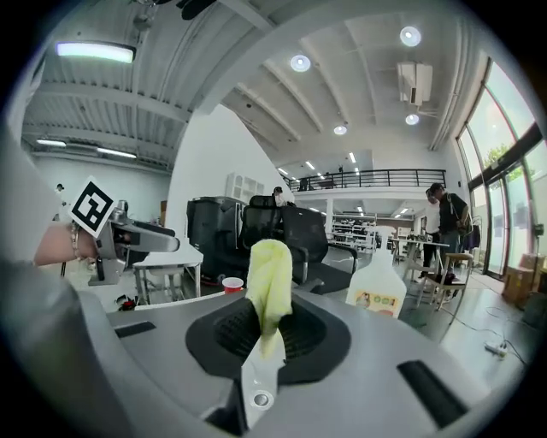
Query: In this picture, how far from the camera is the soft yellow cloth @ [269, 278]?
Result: Its depth is about 0.09 metres.
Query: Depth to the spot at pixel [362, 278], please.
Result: Estimated at 0.19 metres.
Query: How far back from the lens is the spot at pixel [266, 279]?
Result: 0.09 metres or so.
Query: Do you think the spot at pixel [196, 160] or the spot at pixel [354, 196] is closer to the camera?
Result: Closer: the spot at pixel [196, 160]
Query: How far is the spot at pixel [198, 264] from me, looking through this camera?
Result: 0.83 metres, roughly.
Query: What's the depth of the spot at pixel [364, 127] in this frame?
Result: About 3.95 metres.
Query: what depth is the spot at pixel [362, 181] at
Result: Roughly 4.87 metres.
